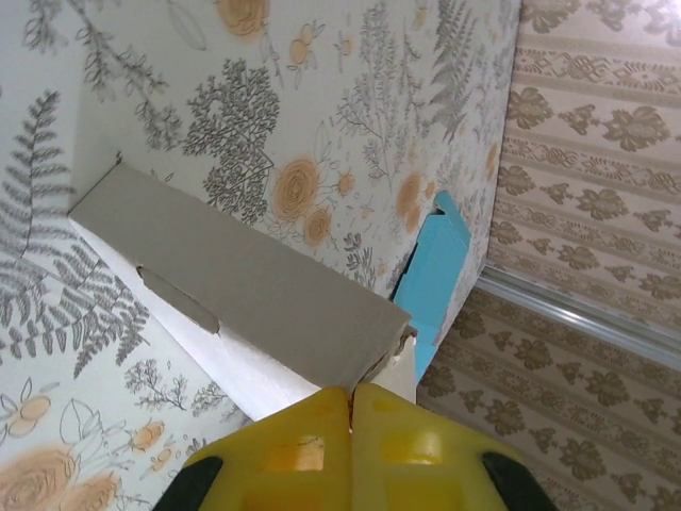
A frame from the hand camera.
**What's the camera depth reading for the spot at pixel 334,258, in mm? No need to be exact. Digits only.**
327

**Along the viewing direction, how far away is the spot at pixel 45,197, in mm? No need to be exact. Digits only.**
141

**Please tell me whether the spot at pixel 238,316 or the spot at pixel 298,218 is farther from the camera.**
spot at pixel 298,218

